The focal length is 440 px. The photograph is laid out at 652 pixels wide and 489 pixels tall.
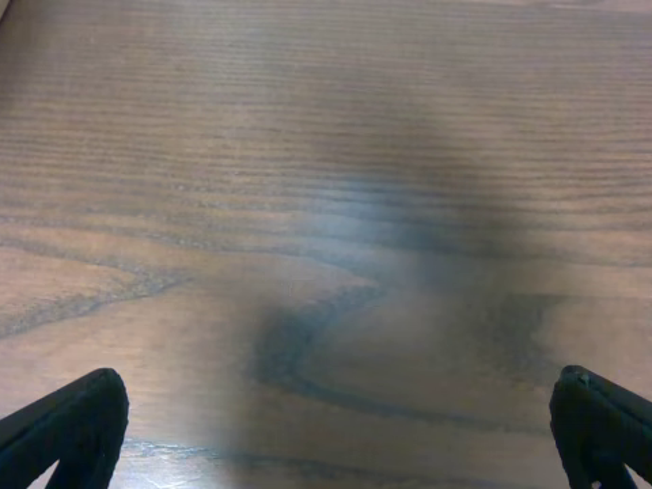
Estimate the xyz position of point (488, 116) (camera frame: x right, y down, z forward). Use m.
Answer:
(0.083, -0.066, 0.222)

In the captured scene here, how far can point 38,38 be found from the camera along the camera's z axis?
9.14 inches

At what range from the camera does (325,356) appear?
17.3 centimetres

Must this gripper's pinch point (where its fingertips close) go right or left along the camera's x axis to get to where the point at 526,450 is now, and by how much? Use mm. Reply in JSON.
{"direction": "right", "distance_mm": 73}

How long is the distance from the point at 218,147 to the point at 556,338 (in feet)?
0.562

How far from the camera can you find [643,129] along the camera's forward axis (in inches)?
8.76

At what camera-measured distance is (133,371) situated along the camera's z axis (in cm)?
16.8

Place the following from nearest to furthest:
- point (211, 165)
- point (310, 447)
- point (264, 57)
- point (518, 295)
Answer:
point (310, 447), point (518, 295), point (211, 165), point (264, 57)

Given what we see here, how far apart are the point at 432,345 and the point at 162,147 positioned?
15.1cm

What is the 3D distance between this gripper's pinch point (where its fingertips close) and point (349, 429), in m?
0.076

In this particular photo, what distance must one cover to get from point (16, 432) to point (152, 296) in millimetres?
115

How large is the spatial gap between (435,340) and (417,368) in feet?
0.045

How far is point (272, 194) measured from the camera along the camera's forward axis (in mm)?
200

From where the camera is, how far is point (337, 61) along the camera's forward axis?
0.233 meters

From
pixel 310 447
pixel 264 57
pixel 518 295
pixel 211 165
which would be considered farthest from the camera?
pixel 264 57

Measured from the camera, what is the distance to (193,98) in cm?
22.0

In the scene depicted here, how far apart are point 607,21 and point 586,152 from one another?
101 millimetres

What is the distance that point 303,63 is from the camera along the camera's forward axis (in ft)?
0.761

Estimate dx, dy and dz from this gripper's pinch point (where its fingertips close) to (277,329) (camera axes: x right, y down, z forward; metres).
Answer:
(-0.021, -0.001, 0.082)

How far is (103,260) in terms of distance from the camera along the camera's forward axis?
0.608 ft

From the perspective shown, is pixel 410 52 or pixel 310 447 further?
pixel 410 52

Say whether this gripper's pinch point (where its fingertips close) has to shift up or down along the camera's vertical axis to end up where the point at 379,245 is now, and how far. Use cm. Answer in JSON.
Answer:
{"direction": "up", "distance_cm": 3.4}

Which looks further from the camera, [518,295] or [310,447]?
[518,295]

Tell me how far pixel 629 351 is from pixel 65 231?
0.242 metres

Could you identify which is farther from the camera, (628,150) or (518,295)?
(628,150)

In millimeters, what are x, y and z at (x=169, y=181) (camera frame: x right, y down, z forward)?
(-71, -29, 201)

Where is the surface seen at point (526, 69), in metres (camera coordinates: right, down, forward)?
(0.109, -0.095, 0.236)
